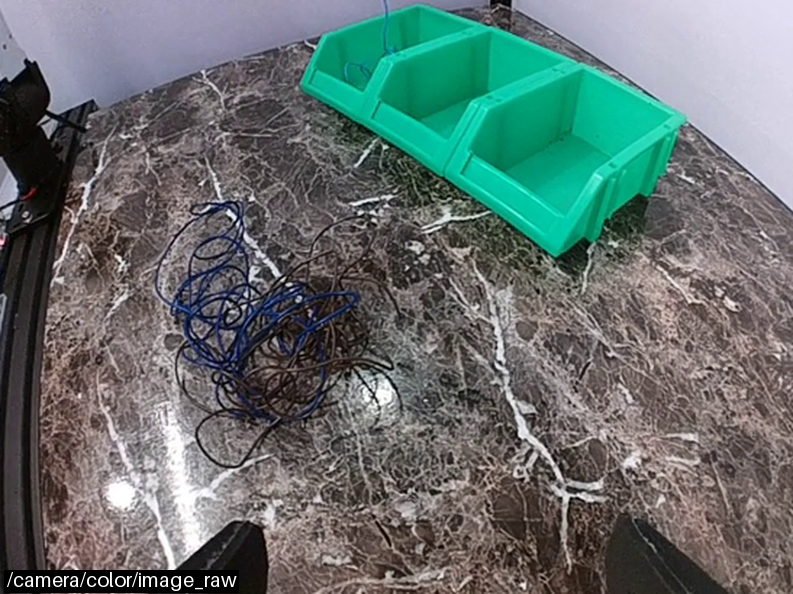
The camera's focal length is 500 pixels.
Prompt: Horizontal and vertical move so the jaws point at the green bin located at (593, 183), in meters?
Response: right: 0.108; up: 0.020

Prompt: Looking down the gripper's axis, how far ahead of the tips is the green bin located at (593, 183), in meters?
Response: 0.265

